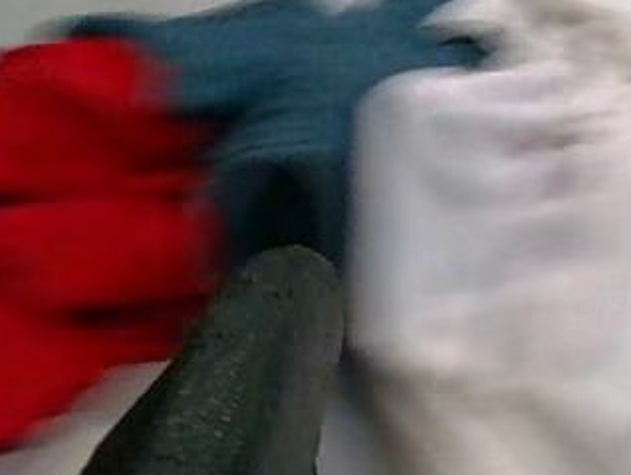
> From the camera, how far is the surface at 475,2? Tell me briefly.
466 millimeters or so.
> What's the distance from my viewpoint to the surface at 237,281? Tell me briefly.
I'd estimate 89 millimeters.
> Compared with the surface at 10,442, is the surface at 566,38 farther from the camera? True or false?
true
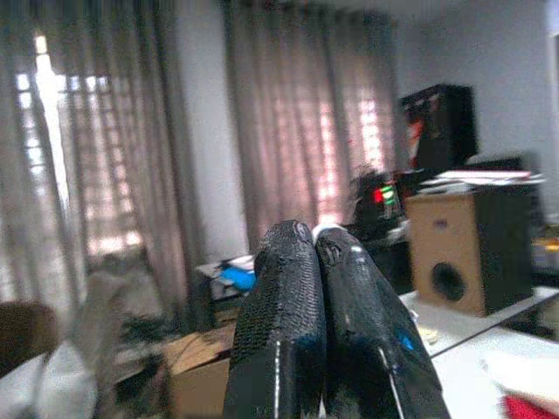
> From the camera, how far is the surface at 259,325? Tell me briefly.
61 millimeters or so.
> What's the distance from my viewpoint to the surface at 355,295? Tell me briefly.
I'd estimate 66 millimeters.
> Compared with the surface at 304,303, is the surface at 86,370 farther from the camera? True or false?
true
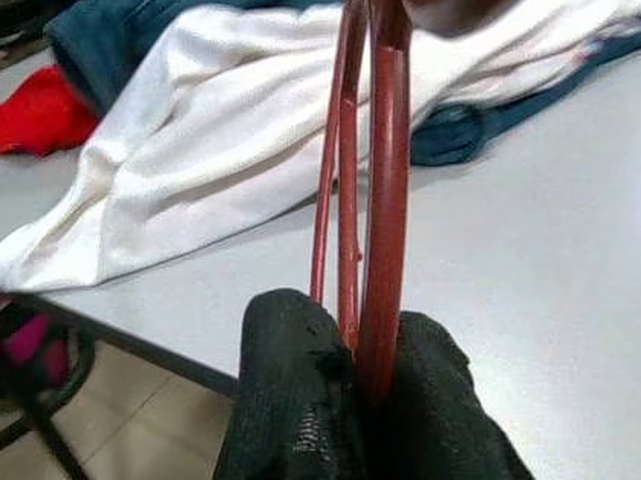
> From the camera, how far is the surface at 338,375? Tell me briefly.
69 millimeters or so.
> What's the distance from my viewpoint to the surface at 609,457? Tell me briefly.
I'd estimate 221 millimeters.
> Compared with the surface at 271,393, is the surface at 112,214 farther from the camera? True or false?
true
